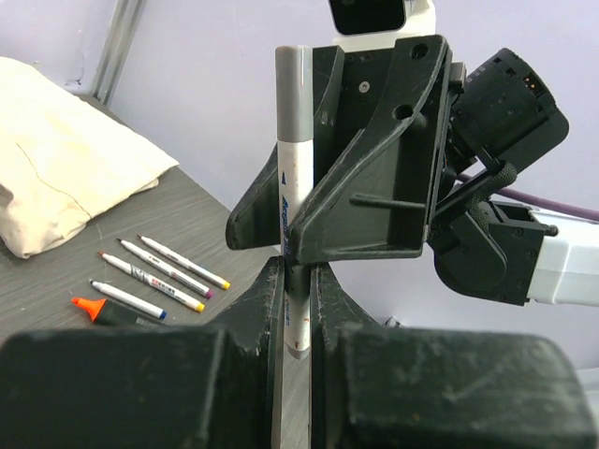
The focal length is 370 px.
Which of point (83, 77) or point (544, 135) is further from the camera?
point (83, 77)

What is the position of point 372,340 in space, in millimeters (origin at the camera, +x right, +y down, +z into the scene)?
(7, 11, 34)

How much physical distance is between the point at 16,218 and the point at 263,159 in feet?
1.31

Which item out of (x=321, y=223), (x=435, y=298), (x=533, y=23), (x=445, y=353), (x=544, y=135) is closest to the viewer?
(x=445, y=353)

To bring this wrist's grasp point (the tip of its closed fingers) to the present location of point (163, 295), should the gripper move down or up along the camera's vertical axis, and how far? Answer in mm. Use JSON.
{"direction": "down", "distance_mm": 63}

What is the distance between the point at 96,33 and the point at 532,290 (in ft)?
2.56

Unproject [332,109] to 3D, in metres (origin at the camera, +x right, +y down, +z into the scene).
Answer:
(0.016, -0.057, 0.180)

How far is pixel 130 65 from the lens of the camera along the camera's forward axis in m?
0.71

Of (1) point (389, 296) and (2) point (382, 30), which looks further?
(1) point (389, 296)

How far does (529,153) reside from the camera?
23.0 cm

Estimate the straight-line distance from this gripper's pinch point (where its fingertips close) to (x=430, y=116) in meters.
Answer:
0.09

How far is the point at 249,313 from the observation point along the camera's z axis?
0.09 meters

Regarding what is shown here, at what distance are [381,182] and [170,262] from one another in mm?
384

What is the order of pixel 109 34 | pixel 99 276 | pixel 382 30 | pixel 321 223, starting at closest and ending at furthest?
pixel 321 223
pixel 382 30
pixel 99 276
pixel 109 34

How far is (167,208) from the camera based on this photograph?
1.827 feet

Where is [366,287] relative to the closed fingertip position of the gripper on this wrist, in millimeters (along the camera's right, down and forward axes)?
(124, 96, 522)

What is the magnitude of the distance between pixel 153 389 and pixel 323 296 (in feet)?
0.24

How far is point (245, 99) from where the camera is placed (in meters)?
0.65

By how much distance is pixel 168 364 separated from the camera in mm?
33

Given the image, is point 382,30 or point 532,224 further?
point 532,224

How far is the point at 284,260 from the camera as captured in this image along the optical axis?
13.4cm

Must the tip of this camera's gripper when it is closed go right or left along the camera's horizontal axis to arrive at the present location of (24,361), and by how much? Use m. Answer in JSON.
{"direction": "left", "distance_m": 0.023}

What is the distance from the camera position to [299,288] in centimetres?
13.6

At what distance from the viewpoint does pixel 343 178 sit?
0.438ft

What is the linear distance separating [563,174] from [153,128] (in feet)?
2.33

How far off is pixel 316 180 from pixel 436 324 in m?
0.56

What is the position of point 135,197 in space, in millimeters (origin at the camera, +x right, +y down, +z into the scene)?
(-240, -41, 532)
